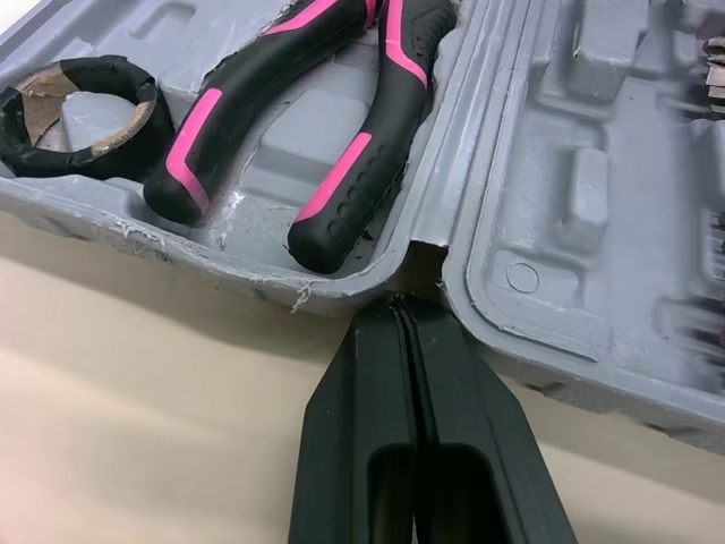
(1) The spot at pixel (213, 42) and the black tape roll near (80, 112): distance, in metres?
Solution: 0.040
(2) Which is further off, the spot at pixel (359, 286) or the spot at pixel (312, 48)?
Solution: spot at pixel (312, 48)
(3) How far back from the lens is the black tape roll near (80, 112), in metres?
Solution: 0.114
(4) Can you tell how far the spot at pixel (213, 42) is from the camera, in metres?
Solution: 0.124
(5) What's the distance to the spot at pixel (278, 435) from the camera position, in metres?
Solution: 0.091
(6) Find the depth of the spot at pixel (577, 342). Measure in metres.
Solution: 0.079
(7) distance camera the spot at pixel (557, 35)
Measure in metres.
Solution: 0.131
